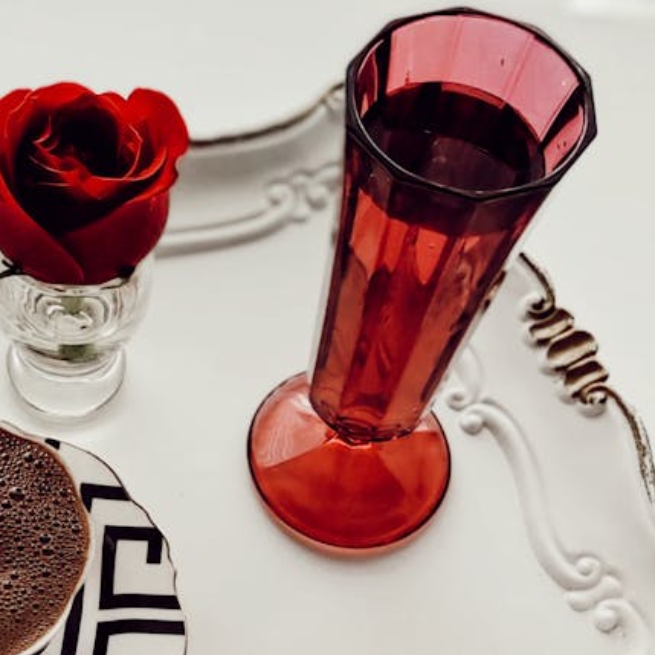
To fit around the small clear glass vase @ [67, 338], the fingers should spread four centimetres.
